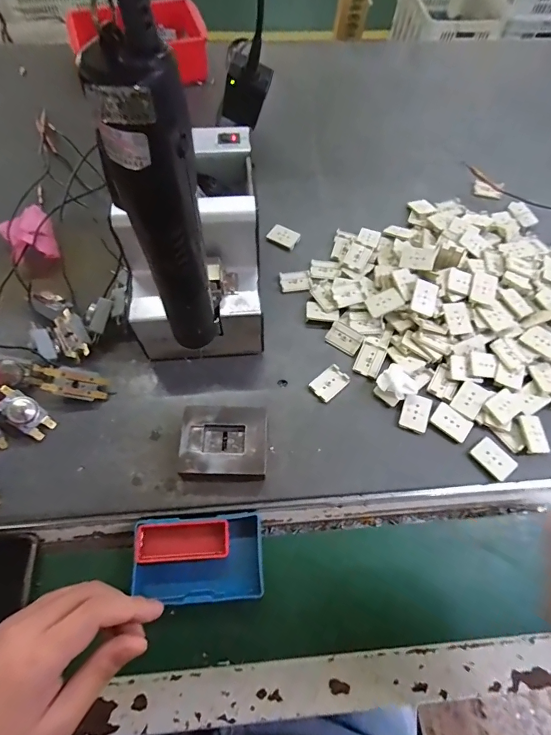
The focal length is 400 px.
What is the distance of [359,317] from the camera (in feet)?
1.503

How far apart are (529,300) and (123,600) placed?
496 millimetres

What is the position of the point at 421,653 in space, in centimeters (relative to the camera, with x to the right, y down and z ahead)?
(12.8, 25.1, 35.0)

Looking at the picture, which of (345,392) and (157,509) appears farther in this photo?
(345,392)

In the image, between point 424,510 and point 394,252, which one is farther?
point 394,252

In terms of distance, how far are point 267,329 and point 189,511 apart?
210 millimetres

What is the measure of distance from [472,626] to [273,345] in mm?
348

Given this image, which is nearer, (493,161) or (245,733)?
(245,733)

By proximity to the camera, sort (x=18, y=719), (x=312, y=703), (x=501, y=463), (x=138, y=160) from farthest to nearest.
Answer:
(x=501, y=463) → (x=312, y=703) → (x=18, y=719) → (x=138, y=160)

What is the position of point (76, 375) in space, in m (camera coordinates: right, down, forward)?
(-0.197, 0.008, 0.395)

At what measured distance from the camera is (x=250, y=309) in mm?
375

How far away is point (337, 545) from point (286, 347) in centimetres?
24.3

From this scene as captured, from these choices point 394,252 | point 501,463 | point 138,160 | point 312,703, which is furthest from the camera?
point 394,252

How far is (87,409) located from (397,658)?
0.368m

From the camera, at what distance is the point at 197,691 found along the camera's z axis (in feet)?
1.090

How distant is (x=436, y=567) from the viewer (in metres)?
0.434

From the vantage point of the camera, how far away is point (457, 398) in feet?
1.359

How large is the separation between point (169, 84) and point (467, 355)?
381 mm

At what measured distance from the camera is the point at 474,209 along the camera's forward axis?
0.540 metres

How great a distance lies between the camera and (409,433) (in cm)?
40.5

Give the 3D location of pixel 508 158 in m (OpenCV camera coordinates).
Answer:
(0.358, -0.320, 0.610)

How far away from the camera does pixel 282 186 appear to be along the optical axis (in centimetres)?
55.2

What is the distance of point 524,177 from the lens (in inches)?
22.99
